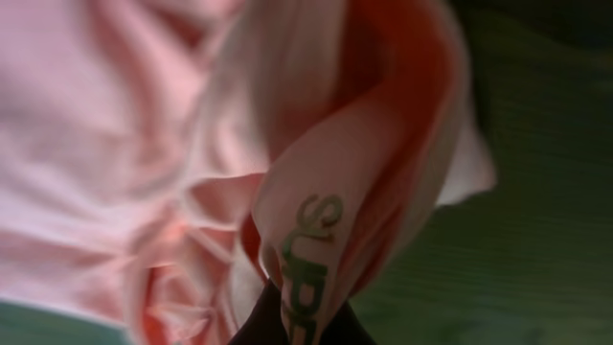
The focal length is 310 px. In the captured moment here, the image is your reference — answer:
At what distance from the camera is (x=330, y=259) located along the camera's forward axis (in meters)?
0.079

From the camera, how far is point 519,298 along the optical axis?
0.231 metres

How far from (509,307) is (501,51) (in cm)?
19.8

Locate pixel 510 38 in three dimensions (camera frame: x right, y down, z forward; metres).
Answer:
(0.091, -0.058, 0.135)

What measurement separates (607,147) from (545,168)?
0.105 ft

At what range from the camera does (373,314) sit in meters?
0.232

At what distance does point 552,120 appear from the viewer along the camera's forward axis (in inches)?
6.15

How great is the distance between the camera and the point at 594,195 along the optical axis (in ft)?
0.599

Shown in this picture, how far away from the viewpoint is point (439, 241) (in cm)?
19.7

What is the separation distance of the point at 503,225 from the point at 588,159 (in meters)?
0.057

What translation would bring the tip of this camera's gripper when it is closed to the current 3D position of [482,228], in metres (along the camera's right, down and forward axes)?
(0.111, 0.001, 0.098)

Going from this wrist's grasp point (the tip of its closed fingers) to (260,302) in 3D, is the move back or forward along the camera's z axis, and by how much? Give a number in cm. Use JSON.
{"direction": "back", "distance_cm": 2.8}

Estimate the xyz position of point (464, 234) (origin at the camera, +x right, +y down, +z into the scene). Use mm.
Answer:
(101, 40, 195)

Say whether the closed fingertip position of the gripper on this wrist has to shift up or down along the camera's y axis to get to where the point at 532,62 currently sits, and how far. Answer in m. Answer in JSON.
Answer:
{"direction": "up", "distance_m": 0.085}

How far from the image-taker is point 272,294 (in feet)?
0.231

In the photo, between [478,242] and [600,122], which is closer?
[600,122]

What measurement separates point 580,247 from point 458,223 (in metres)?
0.094

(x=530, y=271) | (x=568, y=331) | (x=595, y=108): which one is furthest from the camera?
(x=568, y=331)

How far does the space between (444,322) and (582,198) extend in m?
0.130

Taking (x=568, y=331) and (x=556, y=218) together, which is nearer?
(x=556, y=218)

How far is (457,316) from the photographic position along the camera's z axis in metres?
0.239

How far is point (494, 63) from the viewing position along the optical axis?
140 millimetres

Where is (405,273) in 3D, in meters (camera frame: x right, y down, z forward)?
(0.069, 0.070, 0.211)

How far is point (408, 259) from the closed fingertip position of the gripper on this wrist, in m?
0.131

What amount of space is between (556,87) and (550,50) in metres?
0.020

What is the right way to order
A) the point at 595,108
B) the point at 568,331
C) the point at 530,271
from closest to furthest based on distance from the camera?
the point at 595,108 < the point at 530,271 < the point at 568,331

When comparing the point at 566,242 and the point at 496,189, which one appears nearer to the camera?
the point at 496,189
